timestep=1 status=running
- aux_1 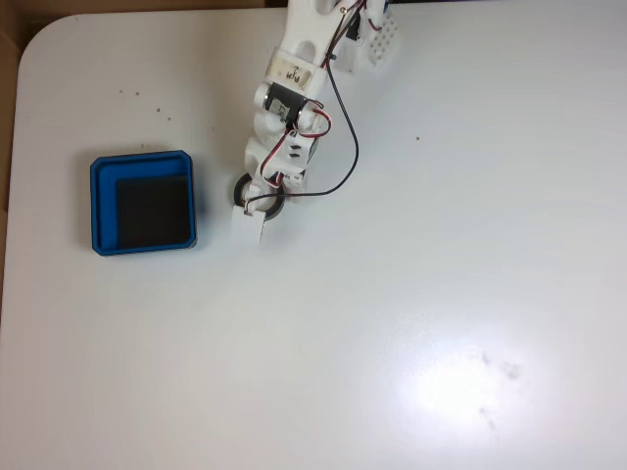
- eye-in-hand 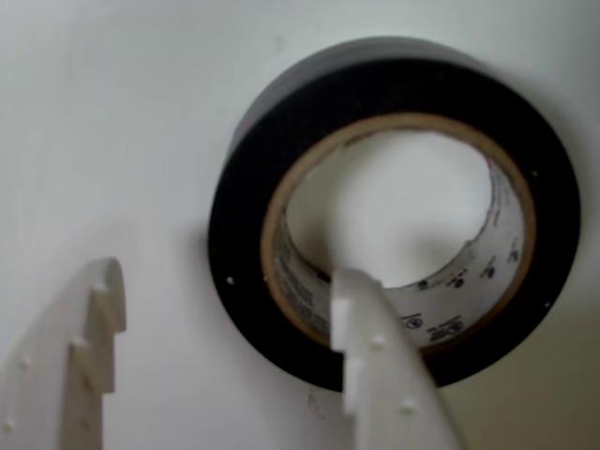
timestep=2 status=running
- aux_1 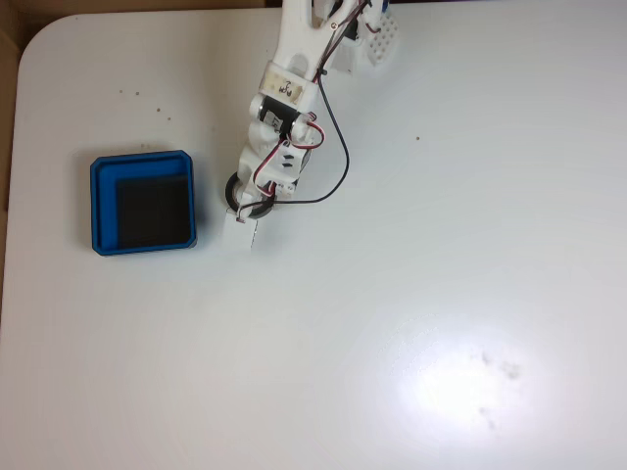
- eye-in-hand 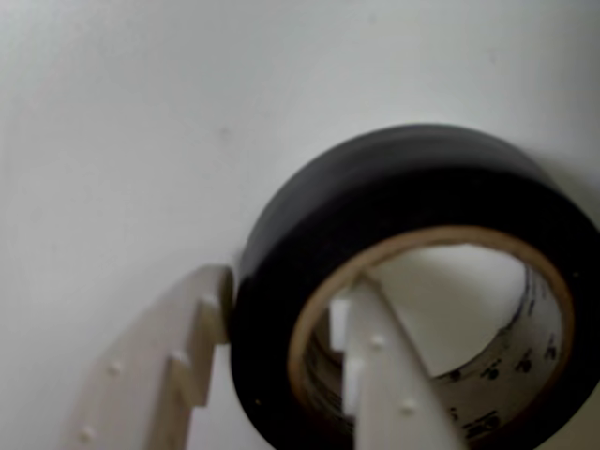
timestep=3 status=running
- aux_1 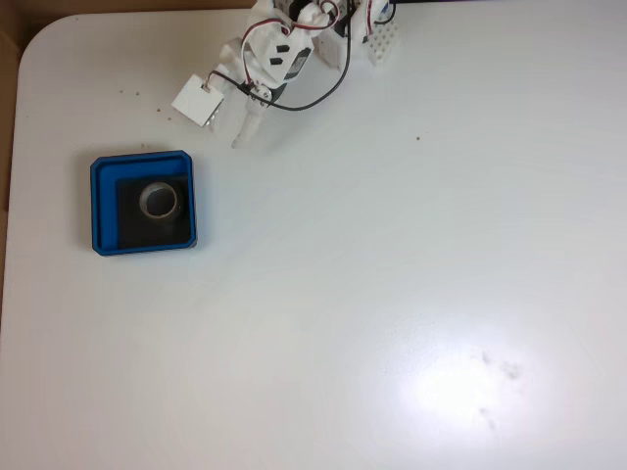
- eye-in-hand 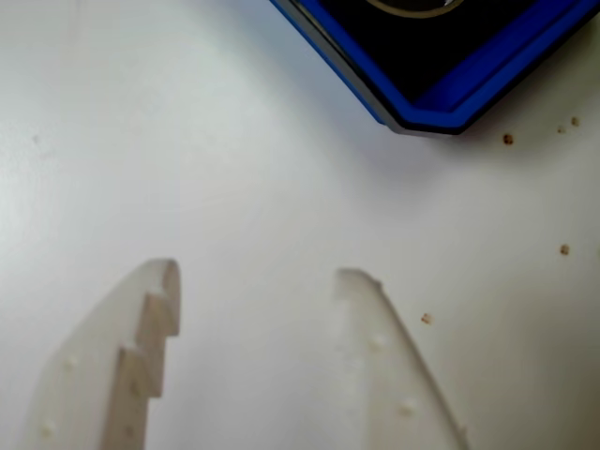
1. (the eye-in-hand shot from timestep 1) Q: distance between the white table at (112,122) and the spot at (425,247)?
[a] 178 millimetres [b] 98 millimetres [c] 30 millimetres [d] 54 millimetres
[a]
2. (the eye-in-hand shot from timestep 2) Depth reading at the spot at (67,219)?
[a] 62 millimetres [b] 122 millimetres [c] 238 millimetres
[b]
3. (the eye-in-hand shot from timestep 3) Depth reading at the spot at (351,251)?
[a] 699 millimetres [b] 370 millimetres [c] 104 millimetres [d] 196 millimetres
[d]
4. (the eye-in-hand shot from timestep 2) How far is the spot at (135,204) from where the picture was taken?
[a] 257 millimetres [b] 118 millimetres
[b]
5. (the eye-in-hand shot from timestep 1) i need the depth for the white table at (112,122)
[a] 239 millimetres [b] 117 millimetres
[b]
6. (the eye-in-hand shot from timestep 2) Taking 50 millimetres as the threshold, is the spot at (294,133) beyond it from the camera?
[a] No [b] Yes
[b]
